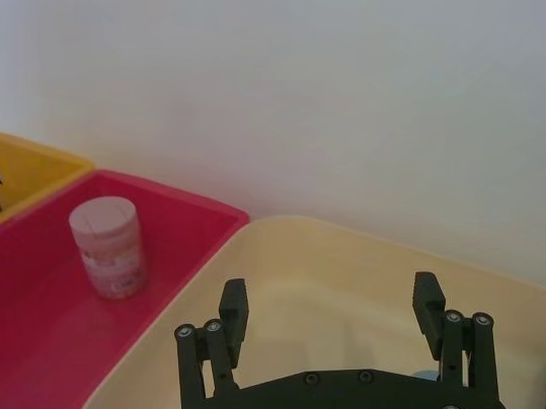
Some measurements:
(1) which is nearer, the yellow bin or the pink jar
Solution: The closer one is the pink jar.
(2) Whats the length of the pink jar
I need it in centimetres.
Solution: I'd say 8.7 cm.
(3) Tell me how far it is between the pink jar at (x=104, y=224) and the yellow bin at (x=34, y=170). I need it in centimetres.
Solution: About 18.0 cm, straight-line.
